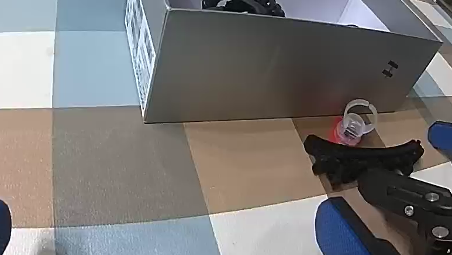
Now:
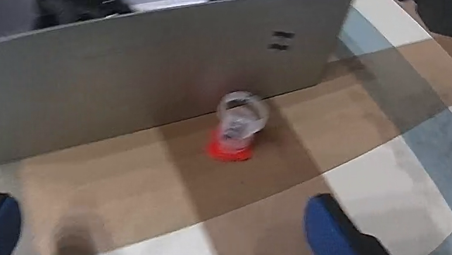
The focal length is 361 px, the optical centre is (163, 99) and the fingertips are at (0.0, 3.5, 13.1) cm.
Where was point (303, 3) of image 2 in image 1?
[410, 43]
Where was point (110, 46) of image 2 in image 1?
[283, 41]
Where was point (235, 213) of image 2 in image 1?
[351, 192]
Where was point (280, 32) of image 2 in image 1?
[392, 62]
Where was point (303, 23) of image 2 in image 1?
[405, 59]
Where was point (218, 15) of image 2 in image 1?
[357, 38]
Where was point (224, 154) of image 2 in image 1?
[342, 146]
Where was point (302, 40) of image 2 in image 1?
[400, 73]
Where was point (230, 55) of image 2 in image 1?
[355, 72]
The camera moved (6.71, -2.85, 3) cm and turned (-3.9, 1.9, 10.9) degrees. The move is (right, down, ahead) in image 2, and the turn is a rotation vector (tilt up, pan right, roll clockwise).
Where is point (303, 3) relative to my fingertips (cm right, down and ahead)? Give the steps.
Same point in image 1: (410, 43)
Lens distortion: too large to triangulate
Depth ≈ 14.0 cm
Right of the camera ≈ 5.9 cm
Down from the camera ≈ -4.0 cm
Offset = (right, down, depth) - fingertips = (5.9, -4.0, 14.0) - (0.0, 3.5, 13.1) = (5.9, -7.5, 0.9) cm
Would closing now pinch that exact spot? no
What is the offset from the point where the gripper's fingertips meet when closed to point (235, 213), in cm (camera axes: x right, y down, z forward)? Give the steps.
Same point in image 1: (351, 192)
Lens distortion: too large to triangulate
Depth ≈ 14.0 cm
Right of the camera ≈ 2.9 cm
Down from the camera ≈ 4.6 cm
Offset = (right, down, depth) - fingertips = (2.9, 4.6, 14.0) - (0.0, 3.5, 13.1) = (2.9, 1.1, 0.9) cm
Would closing now pinch that exact spot? maybe
